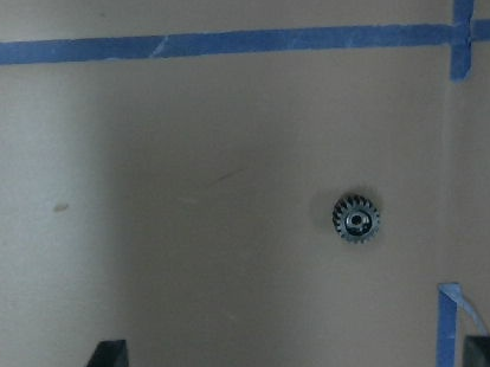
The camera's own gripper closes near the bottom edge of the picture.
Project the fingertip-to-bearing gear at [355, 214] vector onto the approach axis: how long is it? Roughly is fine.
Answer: 4 inches
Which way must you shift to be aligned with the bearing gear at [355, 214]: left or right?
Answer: right
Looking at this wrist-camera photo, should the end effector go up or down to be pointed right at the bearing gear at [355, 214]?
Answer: up
